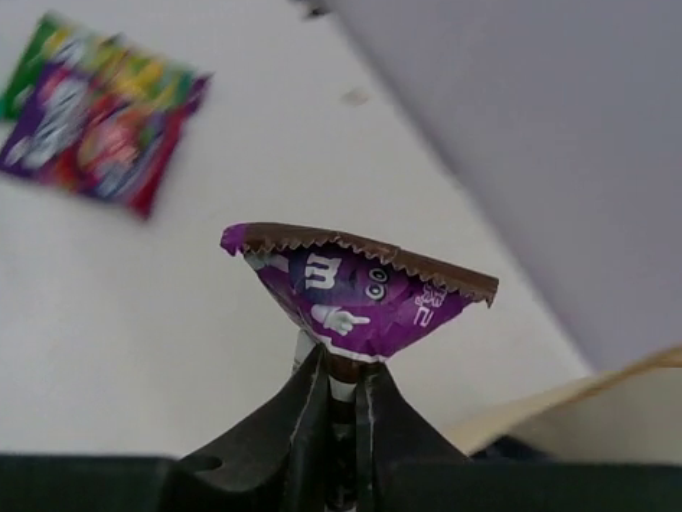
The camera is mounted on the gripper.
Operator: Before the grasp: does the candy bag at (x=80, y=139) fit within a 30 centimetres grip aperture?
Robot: Yes
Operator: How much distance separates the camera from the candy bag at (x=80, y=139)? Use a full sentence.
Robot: The camera sees the candy bag at (x=80, y=139) at a depth of 554 millimetres.
